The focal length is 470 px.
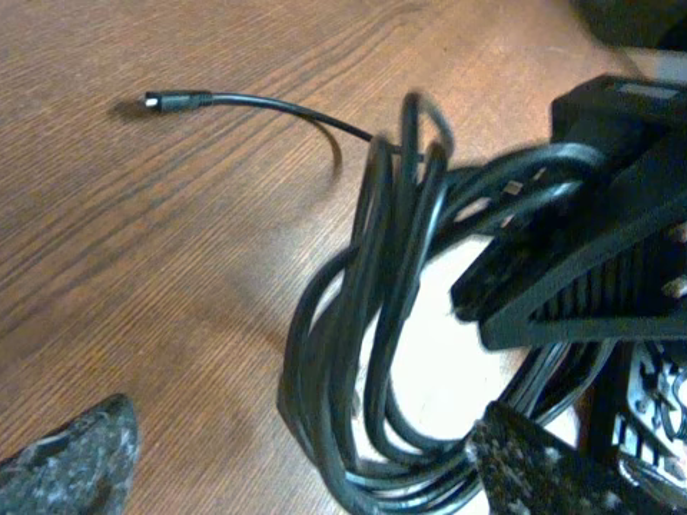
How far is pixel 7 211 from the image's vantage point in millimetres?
197

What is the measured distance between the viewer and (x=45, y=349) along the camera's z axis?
0.187 m

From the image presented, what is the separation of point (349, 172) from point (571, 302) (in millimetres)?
201

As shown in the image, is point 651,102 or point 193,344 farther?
point 193,344

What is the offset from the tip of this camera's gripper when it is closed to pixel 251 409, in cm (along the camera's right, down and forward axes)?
(-3.9, 4.1, 13.1)

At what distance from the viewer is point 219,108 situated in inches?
11.11

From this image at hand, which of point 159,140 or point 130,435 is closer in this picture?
point 130,435

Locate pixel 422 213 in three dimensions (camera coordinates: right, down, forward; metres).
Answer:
(0.020, -0.011, 0.119)

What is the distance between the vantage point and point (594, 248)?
0.134 meters

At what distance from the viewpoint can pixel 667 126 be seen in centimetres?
14.1

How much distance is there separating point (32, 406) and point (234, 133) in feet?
0.590

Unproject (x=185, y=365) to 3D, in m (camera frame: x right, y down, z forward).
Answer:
(-0.075, 0.051, 0.216)

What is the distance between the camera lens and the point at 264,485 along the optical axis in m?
0.217

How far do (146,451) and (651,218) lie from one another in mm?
203

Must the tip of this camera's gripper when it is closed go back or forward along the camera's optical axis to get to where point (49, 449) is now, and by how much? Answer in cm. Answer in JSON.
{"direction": "back", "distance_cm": 2.9}

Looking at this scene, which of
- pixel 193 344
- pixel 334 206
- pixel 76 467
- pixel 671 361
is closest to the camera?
pixel 76 467

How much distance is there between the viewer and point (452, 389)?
304mm

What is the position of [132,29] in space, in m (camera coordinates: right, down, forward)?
(-0.125, -0.136, 0.268)

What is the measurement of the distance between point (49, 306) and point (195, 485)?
0.101m

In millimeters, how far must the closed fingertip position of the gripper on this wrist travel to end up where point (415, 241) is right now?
52

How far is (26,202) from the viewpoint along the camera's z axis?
203mm

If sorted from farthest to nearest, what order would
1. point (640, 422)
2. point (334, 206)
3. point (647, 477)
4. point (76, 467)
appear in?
1. point (640, 422)
2. point (647, 477)
3. point (334, 206)
4. point (76, 467)

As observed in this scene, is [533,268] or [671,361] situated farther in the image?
[671,361]

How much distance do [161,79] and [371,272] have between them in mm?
213

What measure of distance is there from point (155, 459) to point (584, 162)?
19.8 cm

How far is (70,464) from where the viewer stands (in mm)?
68

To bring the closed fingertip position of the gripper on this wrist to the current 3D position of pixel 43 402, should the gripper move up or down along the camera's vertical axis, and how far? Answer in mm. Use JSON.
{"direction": "down", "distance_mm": 25}
